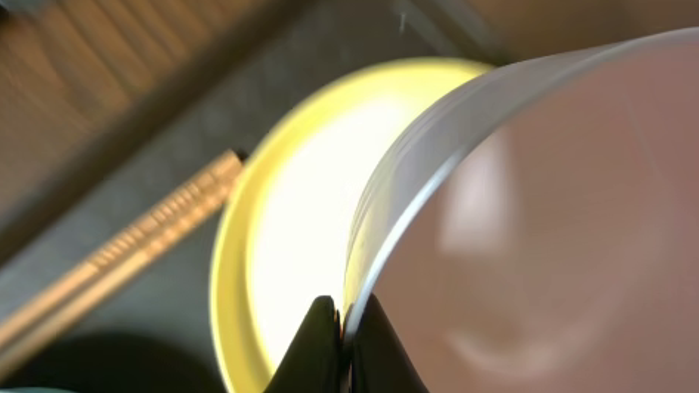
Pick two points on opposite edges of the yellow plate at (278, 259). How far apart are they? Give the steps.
True size ≈ 14.4 cm
Opposite edges: (217, 360), (402, 61)
Size in the image = √((402 − 217)² + (360 − 61)²) = 352 px
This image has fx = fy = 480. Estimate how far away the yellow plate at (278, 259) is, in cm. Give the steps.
Depth = focal length × true size / size in the image = 480 × 14.4 / 352 = 19.6 cm
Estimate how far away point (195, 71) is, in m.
0.219
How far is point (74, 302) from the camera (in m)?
0.196
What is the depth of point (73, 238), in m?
0.202
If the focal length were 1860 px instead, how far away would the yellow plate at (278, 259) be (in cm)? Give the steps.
Depth = focal length × true size / size in the image = 1860 × 14.4 / 352 = 76.1 cm
